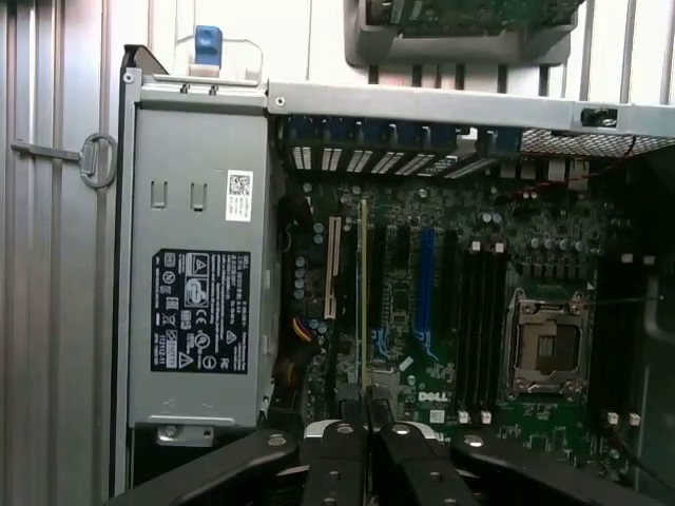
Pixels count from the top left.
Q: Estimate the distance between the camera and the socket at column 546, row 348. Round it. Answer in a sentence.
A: That's 0.37 m.
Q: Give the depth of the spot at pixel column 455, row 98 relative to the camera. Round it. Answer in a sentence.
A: The camera is 0.21 m from the spot at pixel column 455, row 98.
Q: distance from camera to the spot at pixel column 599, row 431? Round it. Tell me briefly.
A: 0.38 m or so.
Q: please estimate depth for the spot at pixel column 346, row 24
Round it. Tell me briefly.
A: About 0.37 m.
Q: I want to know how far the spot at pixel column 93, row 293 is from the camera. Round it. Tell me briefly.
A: Roughly 0.37 m.
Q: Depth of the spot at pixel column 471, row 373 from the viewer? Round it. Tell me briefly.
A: About 0.37 m from the camera.
